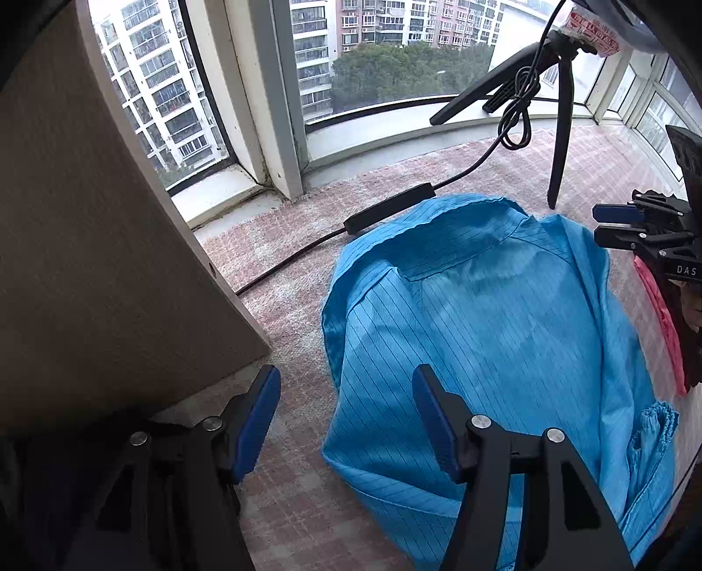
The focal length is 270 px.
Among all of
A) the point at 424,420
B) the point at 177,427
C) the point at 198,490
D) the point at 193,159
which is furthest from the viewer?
the point at 193,159

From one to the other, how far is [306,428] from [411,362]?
0.245 feet

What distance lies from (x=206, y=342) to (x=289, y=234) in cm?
10.5

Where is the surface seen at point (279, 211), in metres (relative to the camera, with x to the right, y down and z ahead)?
(-0.055, -0.070, 0.209)

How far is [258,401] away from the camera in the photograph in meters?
0.096

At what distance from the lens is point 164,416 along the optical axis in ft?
0.468

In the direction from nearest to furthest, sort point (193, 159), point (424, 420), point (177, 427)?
point (424, 420), point (177, 427), point (193, 159)

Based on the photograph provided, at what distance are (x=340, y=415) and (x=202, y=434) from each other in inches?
2.64

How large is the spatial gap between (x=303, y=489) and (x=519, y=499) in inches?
5.17

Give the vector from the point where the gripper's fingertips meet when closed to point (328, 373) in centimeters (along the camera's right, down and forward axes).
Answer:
(-1.1, 1.2, 2.8)

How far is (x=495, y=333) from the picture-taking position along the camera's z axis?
154 millimetres

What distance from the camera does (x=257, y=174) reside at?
19.7cm

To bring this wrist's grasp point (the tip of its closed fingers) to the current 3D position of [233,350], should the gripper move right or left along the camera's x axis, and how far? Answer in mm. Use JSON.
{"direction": "left", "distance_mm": 66}

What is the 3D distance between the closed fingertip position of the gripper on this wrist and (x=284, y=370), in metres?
0.050

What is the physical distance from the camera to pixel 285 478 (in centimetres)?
13.3

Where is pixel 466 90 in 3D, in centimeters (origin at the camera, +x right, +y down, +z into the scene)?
(12.1, -20.9, 19.5)

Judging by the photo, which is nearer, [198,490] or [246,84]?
[198,490]

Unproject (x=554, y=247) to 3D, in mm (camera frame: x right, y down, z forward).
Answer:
(171, -41, 172)

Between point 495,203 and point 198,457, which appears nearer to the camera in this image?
point 198,457

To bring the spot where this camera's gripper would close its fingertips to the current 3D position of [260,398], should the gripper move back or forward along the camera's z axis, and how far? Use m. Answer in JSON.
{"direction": "back", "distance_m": 0.033}

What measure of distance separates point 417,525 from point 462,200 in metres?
0.197

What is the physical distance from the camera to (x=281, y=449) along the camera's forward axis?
0.140 metres

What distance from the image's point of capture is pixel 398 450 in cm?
11.4

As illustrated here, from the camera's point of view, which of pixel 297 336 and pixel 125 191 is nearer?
pixel 125 191

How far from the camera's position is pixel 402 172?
0.229m

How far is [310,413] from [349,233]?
0.122 meters

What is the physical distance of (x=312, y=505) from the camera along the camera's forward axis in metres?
0.126
